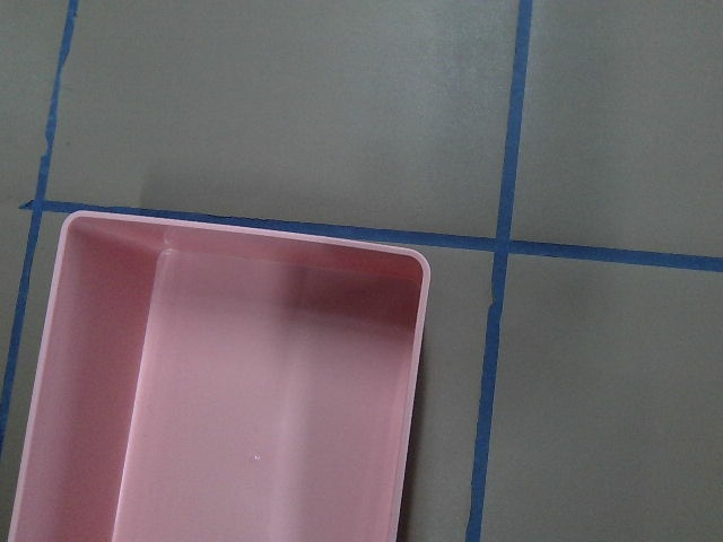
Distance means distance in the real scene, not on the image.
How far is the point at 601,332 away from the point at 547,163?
0.13m

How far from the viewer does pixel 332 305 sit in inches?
16.20

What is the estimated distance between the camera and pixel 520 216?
397 mm

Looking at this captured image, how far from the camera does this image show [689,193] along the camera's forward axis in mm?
379

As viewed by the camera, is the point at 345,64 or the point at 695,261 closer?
the point at 695,261

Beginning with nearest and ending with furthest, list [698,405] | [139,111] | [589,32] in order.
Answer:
[698,405] < [589,32] < [139,111]

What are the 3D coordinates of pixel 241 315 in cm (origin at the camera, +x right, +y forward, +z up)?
(-9.9, 42.3, -3.8)

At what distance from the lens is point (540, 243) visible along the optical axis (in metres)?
0.39

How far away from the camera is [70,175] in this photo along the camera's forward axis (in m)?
0.47

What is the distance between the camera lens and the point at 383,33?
1.408 feet

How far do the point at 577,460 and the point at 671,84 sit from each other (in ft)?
0.94

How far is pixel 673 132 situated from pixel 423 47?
7.89 inches

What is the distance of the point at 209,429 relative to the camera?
41.8cm

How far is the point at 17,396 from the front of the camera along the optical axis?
1.489 ft

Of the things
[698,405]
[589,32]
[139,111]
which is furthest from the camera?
[139,111]

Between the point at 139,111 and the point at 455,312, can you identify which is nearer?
the point at 455,312

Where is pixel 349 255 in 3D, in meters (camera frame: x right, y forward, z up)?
(-0.009, 0.347, 0.009)

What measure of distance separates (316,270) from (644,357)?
25.0 cm

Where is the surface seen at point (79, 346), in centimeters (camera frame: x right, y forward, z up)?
(-19.9, 36.7, -5.4)

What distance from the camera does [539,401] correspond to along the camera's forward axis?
383 millimetres

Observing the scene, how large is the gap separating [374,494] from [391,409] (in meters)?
0.06

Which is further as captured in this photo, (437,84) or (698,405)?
(437,84)

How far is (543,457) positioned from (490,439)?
1.54 inches
